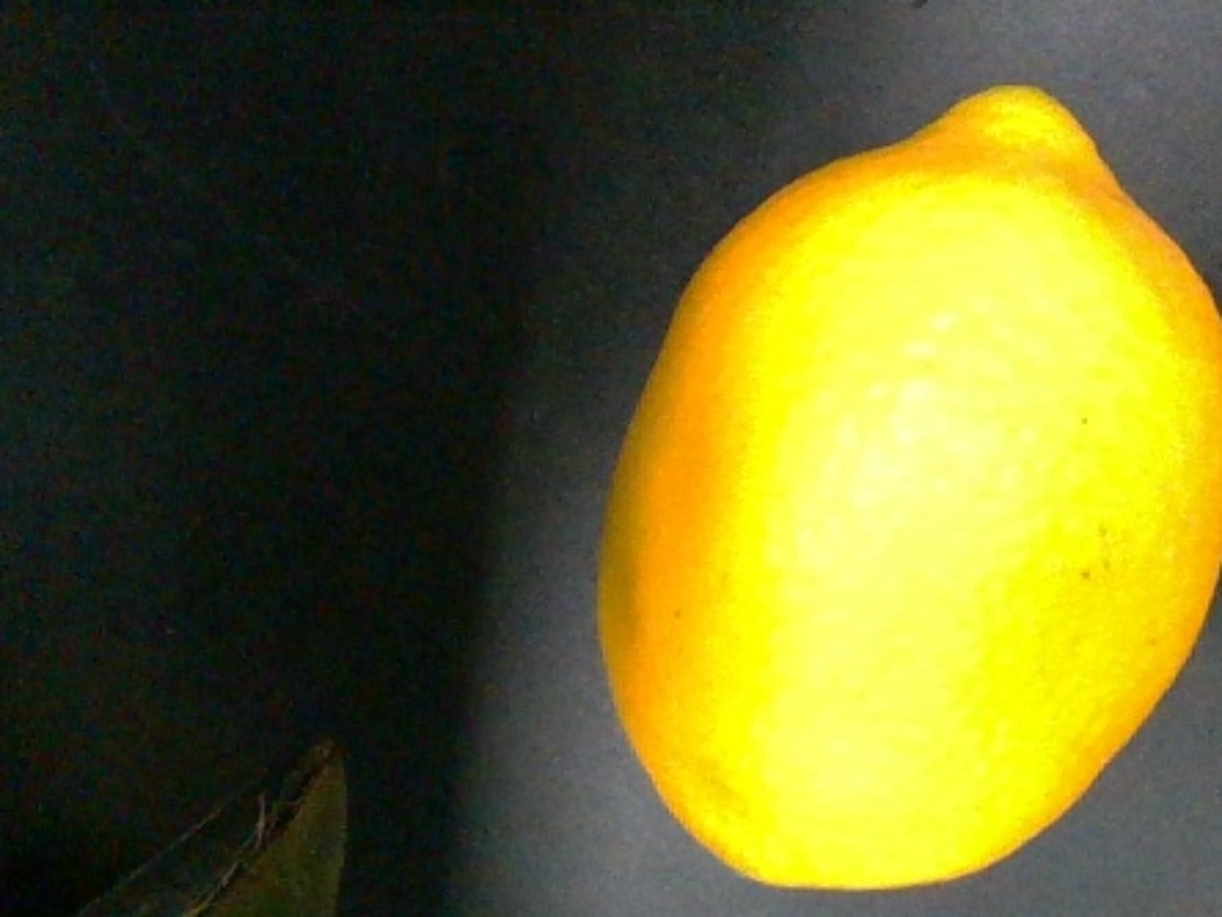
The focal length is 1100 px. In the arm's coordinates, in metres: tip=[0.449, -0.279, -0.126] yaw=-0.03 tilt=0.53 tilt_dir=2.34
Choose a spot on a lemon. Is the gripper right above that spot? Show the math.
Lemon: pixel (926, 499)
Going straight down, the gripper lands at: (795, 780)
Gap right in the picture ≈ 0.011 m
Gap up in the picture ≈ 0.026 m
Picture right, in the arm's axes = (cos(yaw), sin(yaw)) = (cos(-0.03), sin(-0.03)) = (1.000, -0.030)
Picture up, in the arm's axes = (-sin(yaw), cos(yaw)) = (0.030, 1.000)
Move = gap right * picture right + gap up * picture up = 0.011 * (1.000, -0.030) + 0.026 * (0.030, 1.000) = (0.012, 0.026) m
Goal = tip + move = (0.449, -0.279) + (0.012, 0.026) = (0.461, -0.253) m
Length of the move = sqrt(0.012^2 + 0.026^2) = 0.029 m
Lined up (within 0.02 m)? 0.029 >= 0.02, so no
